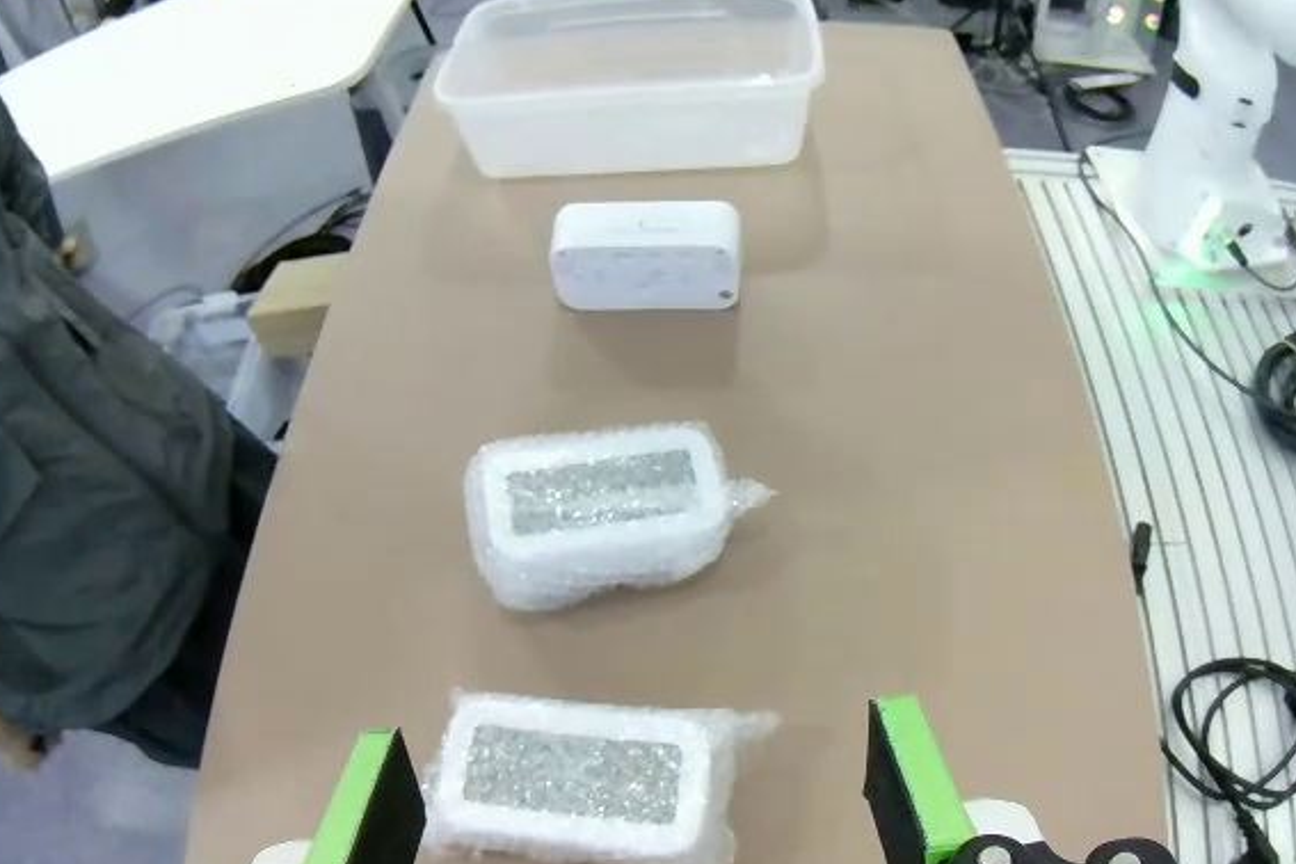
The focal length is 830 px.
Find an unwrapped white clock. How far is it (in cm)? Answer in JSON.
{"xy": [645, 257], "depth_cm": 56.4}
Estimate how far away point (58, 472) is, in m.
0.518
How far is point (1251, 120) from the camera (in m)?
0.594
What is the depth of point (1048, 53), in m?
2.114
